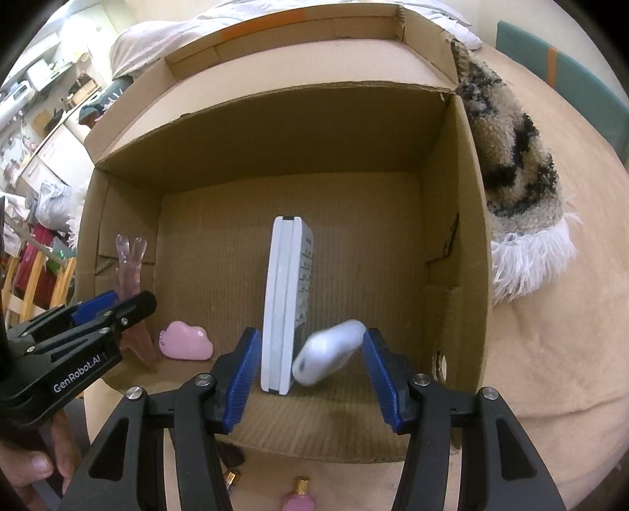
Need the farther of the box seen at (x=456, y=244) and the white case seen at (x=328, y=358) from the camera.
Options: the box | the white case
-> the white case
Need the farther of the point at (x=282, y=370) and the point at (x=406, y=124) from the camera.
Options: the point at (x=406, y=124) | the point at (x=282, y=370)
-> the point at (x=282, y=370)
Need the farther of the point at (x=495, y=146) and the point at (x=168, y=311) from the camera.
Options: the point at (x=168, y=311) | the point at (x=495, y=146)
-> the point at (x=168, y=311)
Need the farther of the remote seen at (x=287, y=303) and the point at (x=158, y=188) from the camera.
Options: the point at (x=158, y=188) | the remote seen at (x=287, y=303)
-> the point at (x=158, y=188)
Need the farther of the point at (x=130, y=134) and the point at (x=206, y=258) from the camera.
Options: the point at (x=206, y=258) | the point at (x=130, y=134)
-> the point at (x=206, y=258)
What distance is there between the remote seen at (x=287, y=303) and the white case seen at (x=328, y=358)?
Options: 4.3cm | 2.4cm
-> 4.3cm
